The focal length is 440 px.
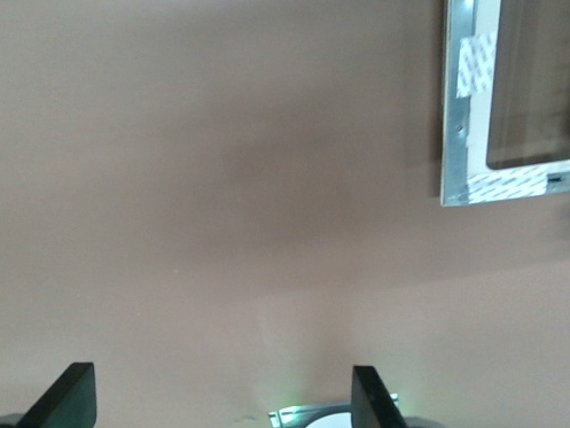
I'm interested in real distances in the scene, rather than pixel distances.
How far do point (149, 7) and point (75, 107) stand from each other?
0.402ft

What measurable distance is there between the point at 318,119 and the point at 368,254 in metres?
0.180

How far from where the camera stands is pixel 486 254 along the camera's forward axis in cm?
54.4

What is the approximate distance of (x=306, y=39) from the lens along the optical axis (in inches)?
15.90

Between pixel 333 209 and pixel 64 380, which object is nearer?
pixel 64 380

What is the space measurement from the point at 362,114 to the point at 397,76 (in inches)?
1.85

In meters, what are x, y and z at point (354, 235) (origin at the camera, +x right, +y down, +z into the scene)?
(0.081, 0.025, 0.519)

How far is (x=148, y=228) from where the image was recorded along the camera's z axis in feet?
1.627

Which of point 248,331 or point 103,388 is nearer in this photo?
point 248,331

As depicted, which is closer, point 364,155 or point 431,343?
point 364,155

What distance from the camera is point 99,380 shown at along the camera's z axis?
2.042ft

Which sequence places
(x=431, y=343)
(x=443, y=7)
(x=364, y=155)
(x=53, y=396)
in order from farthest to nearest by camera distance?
(x=431, y=343)
(x=364, y=155)
(x=443, y=7)
(x=53, y=396)

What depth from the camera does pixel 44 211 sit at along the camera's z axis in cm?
47.7

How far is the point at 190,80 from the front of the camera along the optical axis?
415 millimetres

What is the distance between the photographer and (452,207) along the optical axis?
50.7cm

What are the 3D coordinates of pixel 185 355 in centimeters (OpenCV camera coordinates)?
(-13.9, 19.6, 60.5)

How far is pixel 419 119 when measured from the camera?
452 millimetres

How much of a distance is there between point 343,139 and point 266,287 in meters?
0.209

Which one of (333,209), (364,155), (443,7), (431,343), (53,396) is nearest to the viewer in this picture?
(53,396)

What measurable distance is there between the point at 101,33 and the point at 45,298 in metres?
0.340

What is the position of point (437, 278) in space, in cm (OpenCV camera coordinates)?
(18.9, 8.0, 55.9)

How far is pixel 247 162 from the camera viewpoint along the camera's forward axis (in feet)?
1.517

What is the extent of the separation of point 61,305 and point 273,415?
36.0 centimetres
